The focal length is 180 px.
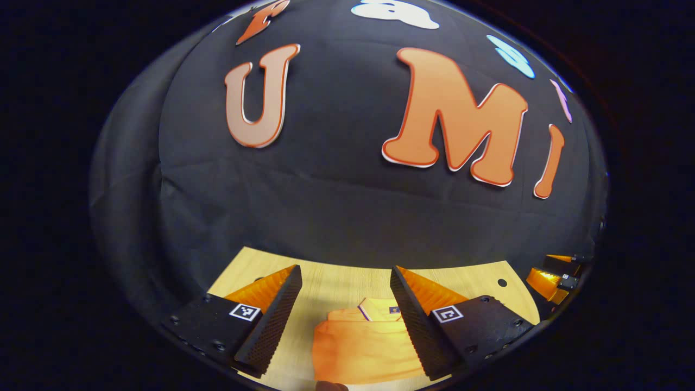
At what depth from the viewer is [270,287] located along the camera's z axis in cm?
10.3

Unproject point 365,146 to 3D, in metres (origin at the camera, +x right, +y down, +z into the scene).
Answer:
(0.038, -0.124, 0.350)

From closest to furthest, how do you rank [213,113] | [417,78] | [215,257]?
[417,78] → [213,113] → [215,257]

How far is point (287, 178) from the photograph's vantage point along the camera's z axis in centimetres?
39.1

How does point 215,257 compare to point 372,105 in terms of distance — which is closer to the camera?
point 372,105

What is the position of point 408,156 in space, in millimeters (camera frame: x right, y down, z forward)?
(131, -104, 346)

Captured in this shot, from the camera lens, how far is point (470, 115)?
0.284m

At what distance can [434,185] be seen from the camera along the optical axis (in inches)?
14.66

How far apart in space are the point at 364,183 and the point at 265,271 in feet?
1.395

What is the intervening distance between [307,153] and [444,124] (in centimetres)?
31.7

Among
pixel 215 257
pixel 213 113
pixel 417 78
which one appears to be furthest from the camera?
pixel 215 257

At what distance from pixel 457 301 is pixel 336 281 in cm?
44.6

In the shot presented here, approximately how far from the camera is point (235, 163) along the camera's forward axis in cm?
38.7

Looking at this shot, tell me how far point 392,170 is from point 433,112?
0.177m

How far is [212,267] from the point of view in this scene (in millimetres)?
483

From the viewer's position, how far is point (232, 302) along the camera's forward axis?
0.225ft

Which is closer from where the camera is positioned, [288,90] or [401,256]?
[288,90]

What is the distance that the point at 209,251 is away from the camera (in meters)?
0.475

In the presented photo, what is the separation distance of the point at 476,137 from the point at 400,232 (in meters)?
0.339

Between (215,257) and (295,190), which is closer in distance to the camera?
(295,190)

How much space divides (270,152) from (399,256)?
0.465 metres

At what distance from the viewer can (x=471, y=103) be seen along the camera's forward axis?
270mm

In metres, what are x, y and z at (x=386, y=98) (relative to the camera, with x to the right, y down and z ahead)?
(0.081, -0.240, 0.301)
